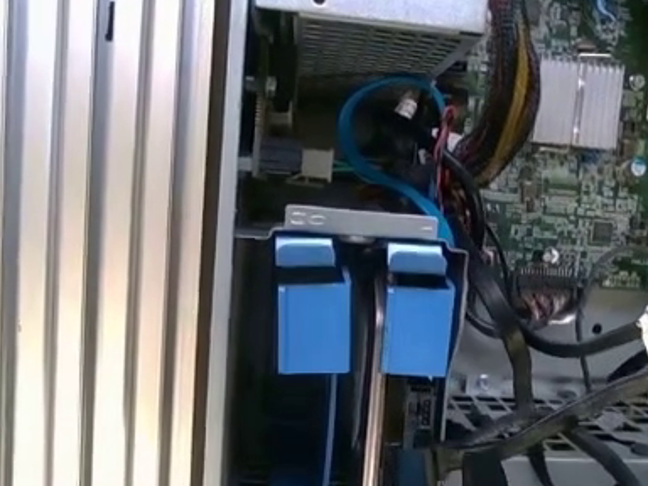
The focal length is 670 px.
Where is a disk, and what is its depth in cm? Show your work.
Position in the image: (388, 368)
Edge pixels: (416, 376), (423, 243)
Apparent span = sqrt((423 - 416)**2 + (376 - 243)**2) = 133 px
True span ~ 4.0 cm
Distance = focal length * true span / apparent span = 670 * 4.0 / 133 = 20.2 cm
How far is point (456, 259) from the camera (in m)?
0.20
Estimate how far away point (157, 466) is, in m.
0.35
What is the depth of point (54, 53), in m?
0.32
